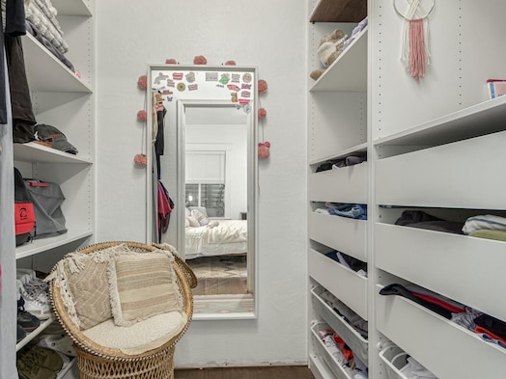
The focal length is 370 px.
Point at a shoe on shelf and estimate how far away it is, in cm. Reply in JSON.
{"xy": [42, 358], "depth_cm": 185.5}
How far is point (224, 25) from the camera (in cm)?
230.9
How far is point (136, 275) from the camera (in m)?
1.963
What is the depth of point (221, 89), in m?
2.317
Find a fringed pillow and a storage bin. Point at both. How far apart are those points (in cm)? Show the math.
Fringed pillow: at (88, 284), depth: about 184.2 cm
Storage bin: at (340, 326), depth: about 190.6 cm
Offset in the image plane: about 130.9 cm
Depth offset = 190.6 - 184.2 = 6.4 cm
Straight-line distance = sqrt(offset in the image plane^2 + depth offset^2) = sqrt(130.9^2 + 6.4^2) = 131.1 cm
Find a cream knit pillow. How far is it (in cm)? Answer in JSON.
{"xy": [143, 286], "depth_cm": 195.3}
